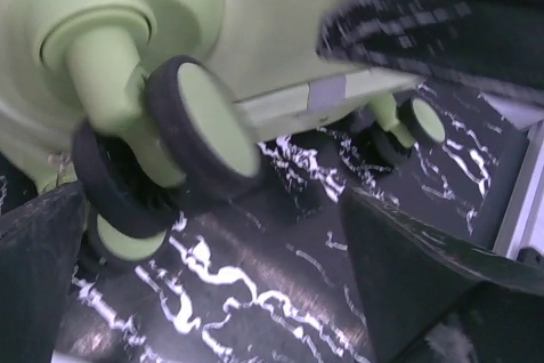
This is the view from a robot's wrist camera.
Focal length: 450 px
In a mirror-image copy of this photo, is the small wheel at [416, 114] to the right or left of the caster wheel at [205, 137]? left
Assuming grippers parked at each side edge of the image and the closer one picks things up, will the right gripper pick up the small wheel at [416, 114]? yes
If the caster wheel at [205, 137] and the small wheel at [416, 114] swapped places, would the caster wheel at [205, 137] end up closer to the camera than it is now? no
